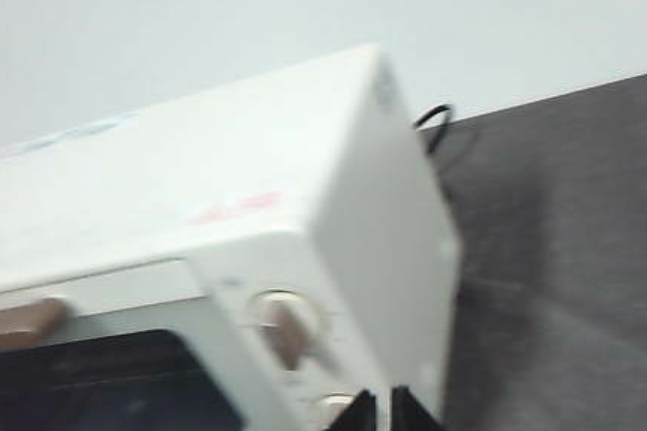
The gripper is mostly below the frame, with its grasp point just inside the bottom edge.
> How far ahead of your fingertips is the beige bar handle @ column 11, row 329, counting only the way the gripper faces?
Around 7.5 in to go.
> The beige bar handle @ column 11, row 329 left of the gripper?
Yep
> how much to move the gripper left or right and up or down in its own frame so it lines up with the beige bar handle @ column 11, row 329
You'd move 7.1 in to the left and 3.3 in down.
